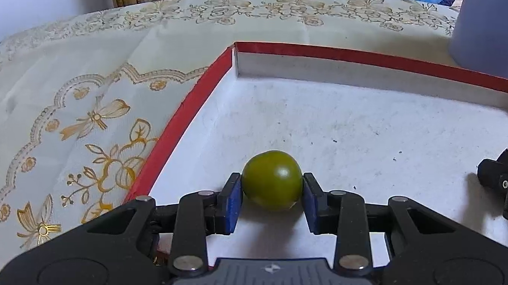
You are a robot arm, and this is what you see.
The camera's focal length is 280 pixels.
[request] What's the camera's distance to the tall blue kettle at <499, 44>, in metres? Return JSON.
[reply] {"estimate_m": 0.245}
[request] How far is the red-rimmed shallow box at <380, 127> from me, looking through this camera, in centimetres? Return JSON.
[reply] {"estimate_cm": 21.5}
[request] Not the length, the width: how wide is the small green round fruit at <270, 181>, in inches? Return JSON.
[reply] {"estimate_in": 1.2}
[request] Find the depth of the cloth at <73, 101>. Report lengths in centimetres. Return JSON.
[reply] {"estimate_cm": 24.7}
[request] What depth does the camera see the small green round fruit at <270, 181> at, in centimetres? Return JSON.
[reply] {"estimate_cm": 13.6}
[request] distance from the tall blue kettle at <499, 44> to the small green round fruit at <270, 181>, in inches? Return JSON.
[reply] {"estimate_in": 12.3}
